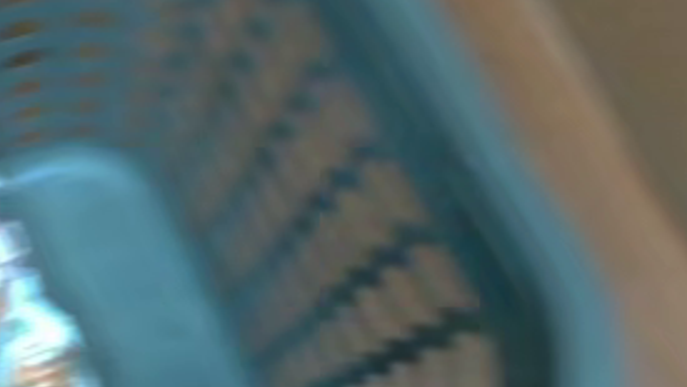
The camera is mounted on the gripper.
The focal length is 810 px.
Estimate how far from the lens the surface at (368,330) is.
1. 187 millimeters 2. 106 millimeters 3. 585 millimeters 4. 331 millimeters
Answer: 4.
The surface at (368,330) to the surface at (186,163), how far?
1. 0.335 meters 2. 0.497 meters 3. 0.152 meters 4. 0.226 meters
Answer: 3.
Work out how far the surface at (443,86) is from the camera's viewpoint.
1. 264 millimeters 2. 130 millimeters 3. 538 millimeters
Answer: 1.
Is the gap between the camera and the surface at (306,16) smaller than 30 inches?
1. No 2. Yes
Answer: 2.
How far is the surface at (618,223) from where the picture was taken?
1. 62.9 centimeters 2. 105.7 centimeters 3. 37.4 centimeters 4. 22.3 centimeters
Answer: 1.
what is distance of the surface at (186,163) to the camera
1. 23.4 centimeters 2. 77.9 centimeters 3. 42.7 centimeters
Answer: 3.
